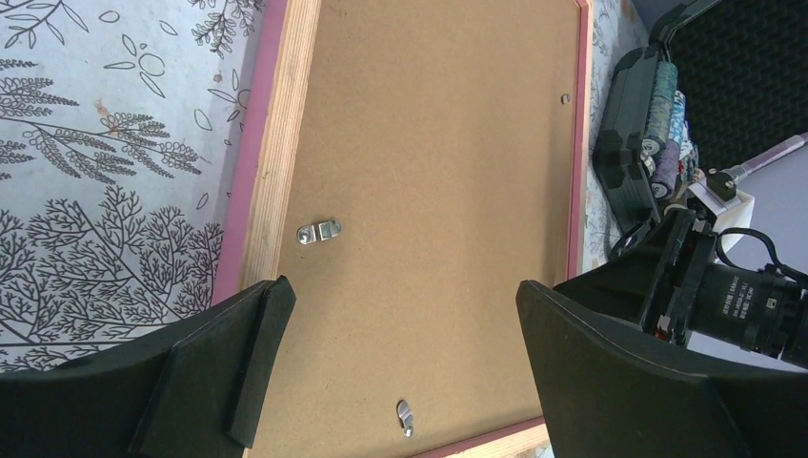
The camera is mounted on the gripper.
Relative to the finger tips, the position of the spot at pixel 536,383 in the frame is lower.
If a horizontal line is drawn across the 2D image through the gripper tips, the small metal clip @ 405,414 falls below it.
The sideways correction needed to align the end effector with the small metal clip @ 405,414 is 0.2 cm right.
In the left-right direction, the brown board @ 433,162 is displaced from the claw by 1.8 cm right.
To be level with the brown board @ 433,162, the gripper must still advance 11.2 cm.
